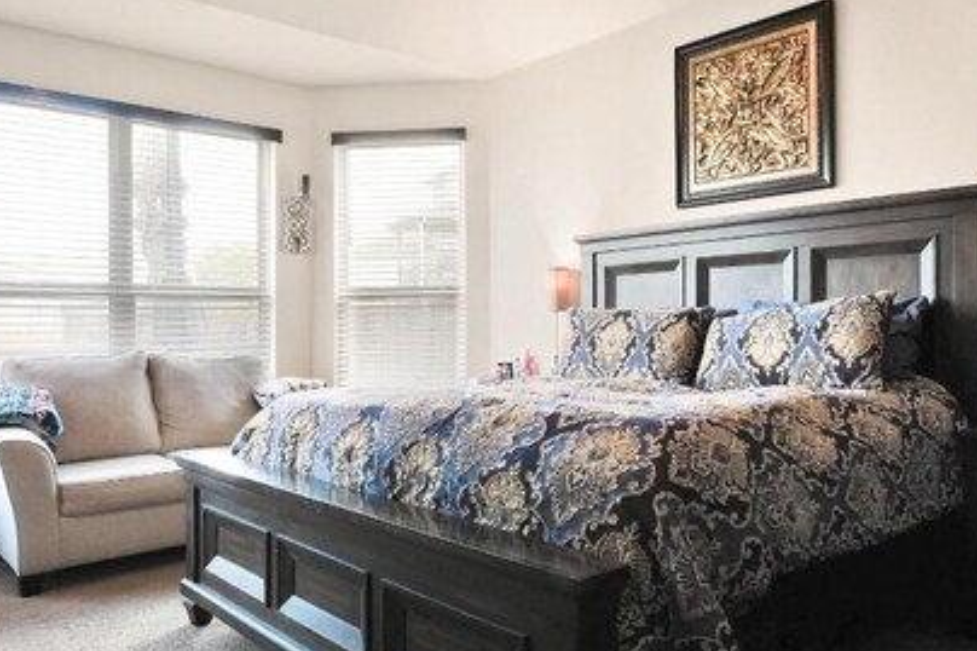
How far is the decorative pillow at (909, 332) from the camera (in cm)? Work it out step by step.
Edge pixels: (911, 297), (906, 377)
Real size ≈ 30.6 cm
Apparent size = sqrt((911 - 906)^2 + (377 - 297)^2) = 80 px
Focal length ≈ 800 px
Distance = focal length * real size / apparent size = 800 * 30.6 / 80 = 306.0 cm
